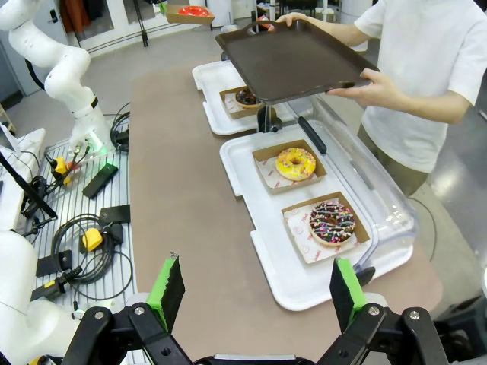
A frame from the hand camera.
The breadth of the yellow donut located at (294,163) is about 9.2 cm.
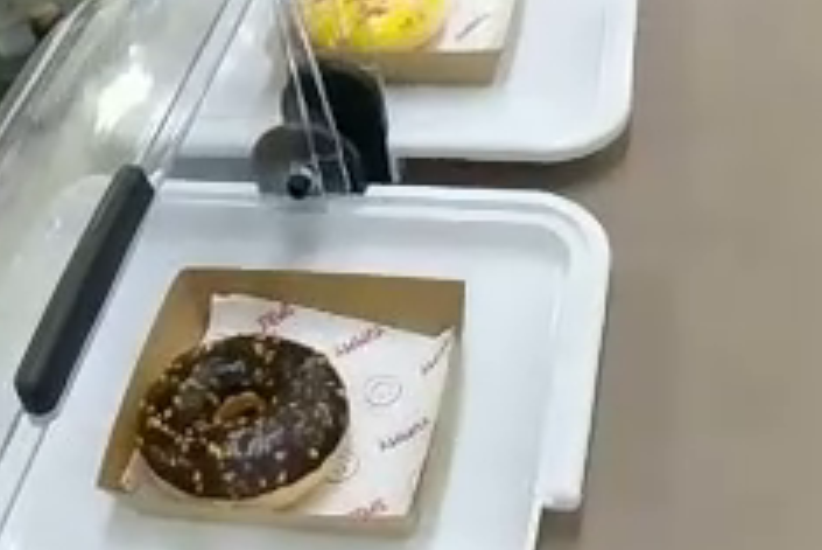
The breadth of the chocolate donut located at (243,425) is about 8.9 cm.
